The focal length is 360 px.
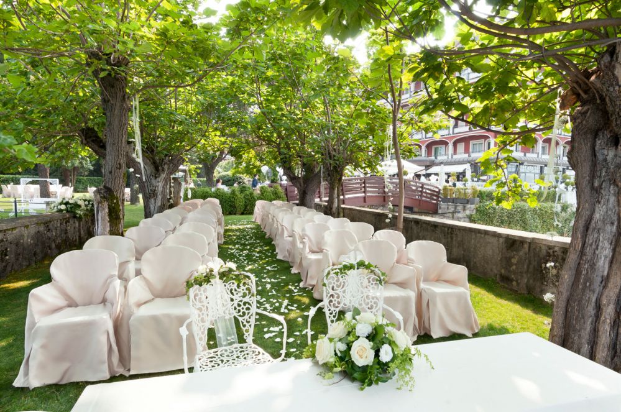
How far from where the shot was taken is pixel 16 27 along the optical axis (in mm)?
4395

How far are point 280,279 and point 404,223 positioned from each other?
377 cm

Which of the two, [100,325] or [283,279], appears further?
[283,279]

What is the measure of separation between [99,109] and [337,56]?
667cm

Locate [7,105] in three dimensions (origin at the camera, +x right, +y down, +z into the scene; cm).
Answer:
(-556, -185, 665)

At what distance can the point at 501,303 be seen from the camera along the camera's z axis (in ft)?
17.7

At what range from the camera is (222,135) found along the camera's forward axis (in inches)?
544

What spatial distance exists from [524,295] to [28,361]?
6.38m

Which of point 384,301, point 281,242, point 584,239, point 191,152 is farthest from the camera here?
point 191,152

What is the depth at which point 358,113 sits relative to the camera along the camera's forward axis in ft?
14.8

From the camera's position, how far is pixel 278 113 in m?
8.84

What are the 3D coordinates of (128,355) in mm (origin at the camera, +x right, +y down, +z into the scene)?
(-1791, 1478, 3578)

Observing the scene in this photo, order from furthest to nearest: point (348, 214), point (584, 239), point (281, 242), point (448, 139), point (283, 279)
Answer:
point (448, 139) → point (348, 214) → point (281, 242) → point (283, 279) → point (584, 239)

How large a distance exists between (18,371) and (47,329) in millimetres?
602

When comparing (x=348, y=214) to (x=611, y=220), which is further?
(x=348, y=214)

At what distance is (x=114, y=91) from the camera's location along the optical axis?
20.0ft

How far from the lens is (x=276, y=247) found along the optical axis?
974cm

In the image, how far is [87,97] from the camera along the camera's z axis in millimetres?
7793

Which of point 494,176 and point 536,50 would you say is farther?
point 494,176

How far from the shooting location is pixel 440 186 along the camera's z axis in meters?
22.8

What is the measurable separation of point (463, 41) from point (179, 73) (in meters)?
3.81

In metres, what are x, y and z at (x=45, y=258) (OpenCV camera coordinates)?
(-5.74, 1.13, 7.85)

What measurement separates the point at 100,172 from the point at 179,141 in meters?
38.3
